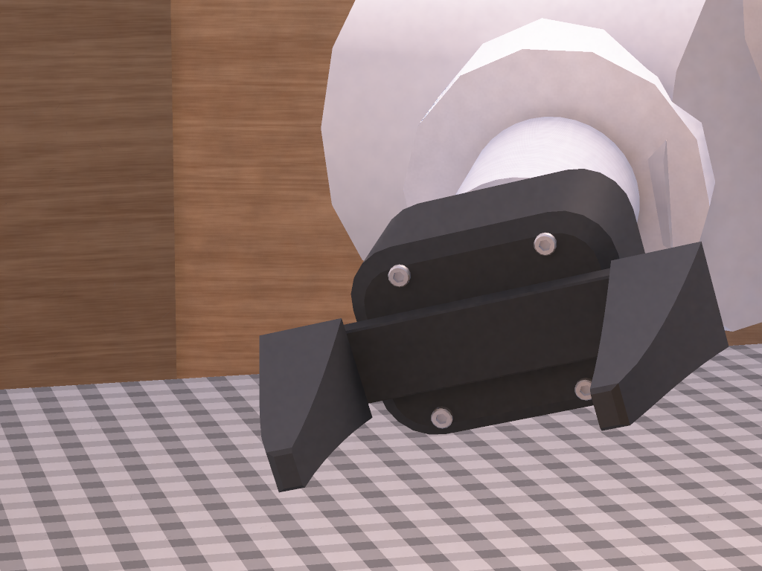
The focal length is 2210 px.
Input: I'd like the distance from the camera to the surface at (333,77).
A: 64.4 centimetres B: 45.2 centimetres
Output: A: 64.4 centimetres
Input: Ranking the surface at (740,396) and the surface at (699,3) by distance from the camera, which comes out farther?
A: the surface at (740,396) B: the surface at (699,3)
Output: A: the surface at (740,396)
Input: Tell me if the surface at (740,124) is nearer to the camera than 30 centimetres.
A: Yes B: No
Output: B: No
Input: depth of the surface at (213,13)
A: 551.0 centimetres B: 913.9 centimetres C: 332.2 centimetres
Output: C: 332.2 centimetres
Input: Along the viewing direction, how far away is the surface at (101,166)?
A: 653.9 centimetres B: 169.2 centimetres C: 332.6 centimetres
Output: C: 332.6 centimetres
